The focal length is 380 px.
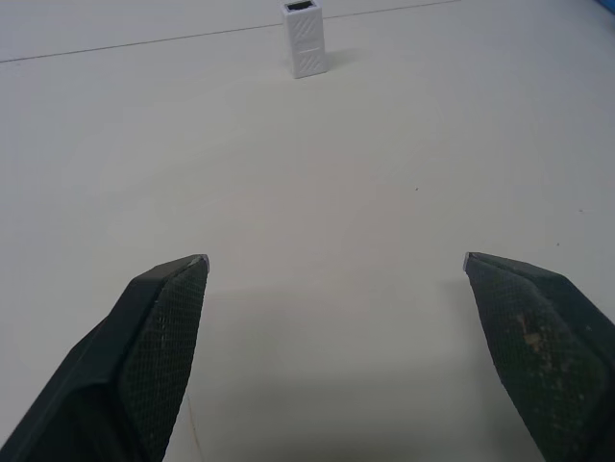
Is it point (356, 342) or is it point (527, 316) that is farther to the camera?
point (356, 342)

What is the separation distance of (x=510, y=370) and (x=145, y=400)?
7.1cm

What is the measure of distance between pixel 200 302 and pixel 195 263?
1.0 centimetres

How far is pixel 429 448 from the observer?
0.088 m

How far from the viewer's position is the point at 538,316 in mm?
69

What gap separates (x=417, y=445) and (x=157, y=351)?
0.212 ft

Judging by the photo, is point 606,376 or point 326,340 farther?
point 326,340

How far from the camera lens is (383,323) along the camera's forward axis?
111 millimetres

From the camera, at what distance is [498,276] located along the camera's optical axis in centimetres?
8.4

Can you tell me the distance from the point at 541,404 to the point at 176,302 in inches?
2.84

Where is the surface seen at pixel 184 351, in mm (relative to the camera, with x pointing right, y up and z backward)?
(-27, -26, -82)

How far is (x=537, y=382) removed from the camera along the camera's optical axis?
2.72 inches

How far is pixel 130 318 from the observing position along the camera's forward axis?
0.212 feet

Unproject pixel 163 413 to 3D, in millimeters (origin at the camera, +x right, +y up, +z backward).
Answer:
(-27, -34, -70)

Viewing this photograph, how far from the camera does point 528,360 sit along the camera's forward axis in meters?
0.072

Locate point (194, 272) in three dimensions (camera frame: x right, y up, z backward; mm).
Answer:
(-27, -9, -89)

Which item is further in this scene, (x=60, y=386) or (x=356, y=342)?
(x=356, y=342)

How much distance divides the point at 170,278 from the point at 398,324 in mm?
66

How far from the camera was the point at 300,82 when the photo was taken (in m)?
0.219

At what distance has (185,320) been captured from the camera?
83mm

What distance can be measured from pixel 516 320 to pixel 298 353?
0.183 feet
